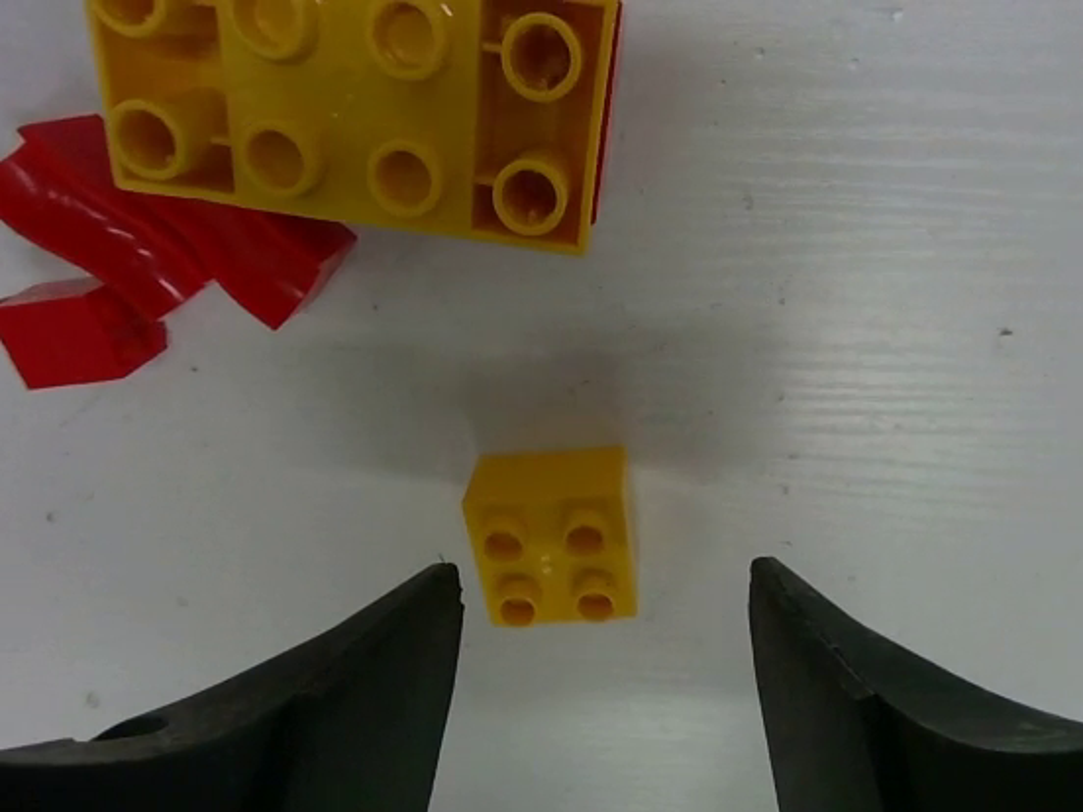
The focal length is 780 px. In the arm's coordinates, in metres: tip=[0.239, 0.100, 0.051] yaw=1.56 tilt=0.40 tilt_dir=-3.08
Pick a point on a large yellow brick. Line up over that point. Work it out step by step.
Large yellow brick: pixel (354, 108)
Going straight down, the gripper lands at: (606, 559)
Gap right in the image ≈ -0.027 m
Gap up in the image ≈ 0.083 m
Image right, in the arm's axes = (cos(yaw), sin(yaw)) = (cos(1.56), sin(1.56)) = (0.011, 1.000)
Image up, in the arm's axes = (-sin(yaw), cos(yaw)) = (-1.000, 0.011)
Move = gap right × image right + gap up × image up = -0.027 × (0.011, 1.000) + 0.083 × (-1.000, 0.011) = (-0.083, -0.026) m
New position = tip + move = (0.239, 0.100) + (-0.083, -0.026) = (0.156, 0.074) m
Distance to move = √((-0.083)² + (-0.026)²) = 0.087 m
Lined up already (within 0.02 m)? 0.087 ≥ 0.02, so no
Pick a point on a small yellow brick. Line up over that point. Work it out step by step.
Small yellow brick: pixel (552, 534)
Going straight down, the gripper lands at: (606, 559)
Gap right in the image ≈ -0.010 m
Gap up in the image ≈ 0.006 m
Image right, in the arm's axes = (cos(yaw), sin(yaw)) = (cos(1.56), sin(1.56)) = (0.011, 1.000)
Image up, in the arm's axes = (-sin(yaw), cos(yaw)) = (-1.000, 0.011)
Move = gap right × image right + gap up × image up = -0.010 × (0.011, 1.000) + 0.006 × (-1.000, 0.011) = (-0.006, -0.010) m
New position = tip + move = (0.239, 0.100) + (-0.006, -0.010) = (0.233, 0.090) m
Distance to move = √((-0.006)² + (-0.010)²) = 0.012 m
Lined up already (within 0.02 m)? 0.012 < 0.02, so yes
